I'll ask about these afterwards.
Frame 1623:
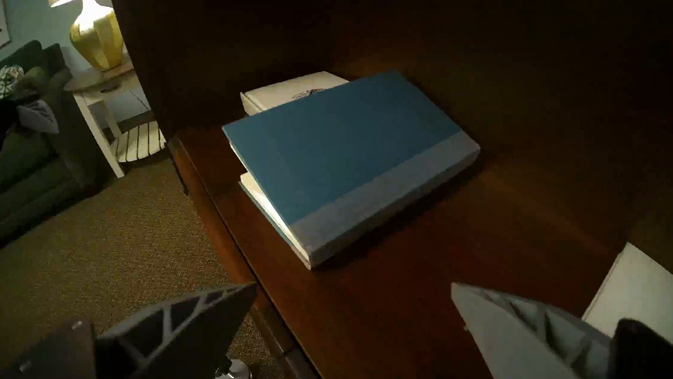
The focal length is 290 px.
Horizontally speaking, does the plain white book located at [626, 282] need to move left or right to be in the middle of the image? left
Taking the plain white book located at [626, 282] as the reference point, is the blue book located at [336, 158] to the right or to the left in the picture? left
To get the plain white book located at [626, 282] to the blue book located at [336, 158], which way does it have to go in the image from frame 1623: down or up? up
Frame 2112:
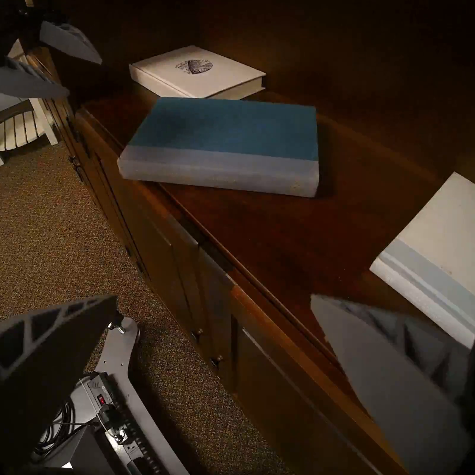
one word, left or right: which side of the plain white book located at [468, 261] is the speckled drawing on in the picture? left
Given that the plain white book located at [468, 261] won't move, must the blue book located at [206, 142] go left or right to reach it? right
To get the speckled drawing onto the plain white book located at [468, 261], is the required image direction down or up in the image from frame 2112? down
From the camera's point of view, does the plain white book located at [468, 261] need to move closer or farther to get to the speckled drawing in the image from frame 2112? farther
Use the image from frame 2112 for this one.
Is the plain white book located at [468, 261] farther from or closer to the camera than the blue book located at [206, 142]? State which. closer
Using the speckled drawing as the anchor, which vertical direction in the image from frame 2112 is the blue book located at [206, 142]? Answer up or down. down
